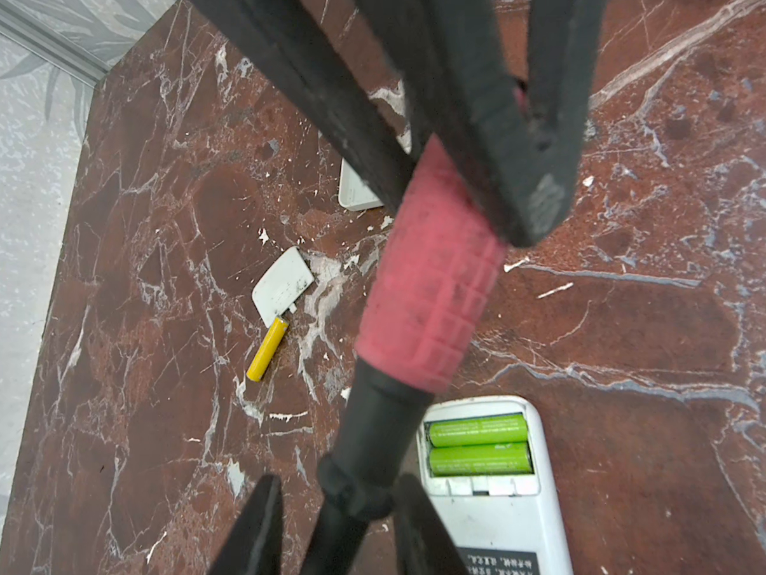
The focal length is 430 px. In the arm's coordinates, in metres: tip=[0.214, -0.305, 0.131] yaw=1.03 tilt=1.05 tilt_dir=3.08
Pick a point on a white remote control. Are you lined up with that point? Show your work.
White remote control: at (502, 540)
Going straight down, the gripper lands at: (505, 480)
Offset right in the picture ≈ -0.003 m
Offset up in the picture ≈ -0.020 m
Picture right, in the arm's axes = (cos(yaw), sin(yaw)) = (cos(1.03), sin(1.03)) = (0.515, 0.857)
Picture up, in the arm's axes = (-sin(yaw), cos(yaw)) = (-0.857, 0.515)
Move = offset right × picture right + offset up × picture up = -0.003 × (0.515, 0.857) + (-0.020) × (-0.857, 0.515) = (0.016, -0.013) m
Target = tip + move = (0.214, -0.305) + (0.016, -0.013) = (0.230, -0.318) m
Distance to move = √(0.016² + (-0.013)²) = 0.021 m
Lined up (within 0.02 m)? 0.021 ≥ 0.02, so no
